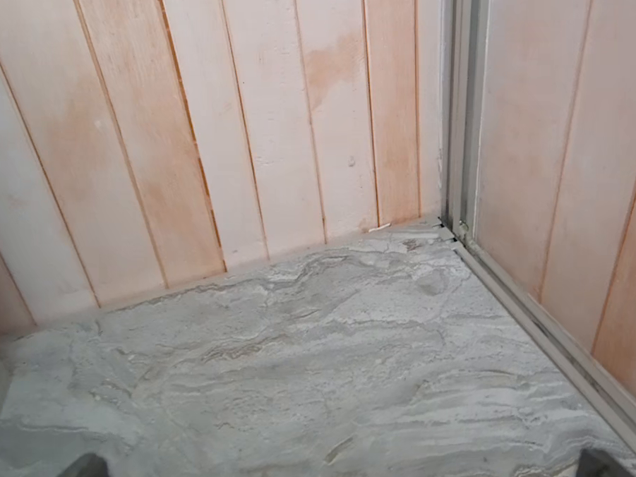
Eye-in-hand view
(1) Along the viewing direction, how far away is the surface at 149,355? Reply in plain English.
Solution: 43.4 centimetres.
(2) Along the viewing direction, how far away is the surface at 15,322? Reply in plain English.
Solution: 51.0 centimetres.
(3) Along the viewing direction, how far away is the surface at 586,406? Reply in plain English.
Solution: 33.8 centimetres.
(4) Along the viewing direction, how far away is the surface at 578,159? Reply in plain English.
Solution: 38.9 centimetres.
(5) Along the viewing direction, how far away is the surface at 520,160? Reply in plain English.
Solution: 46.2 centimetres.
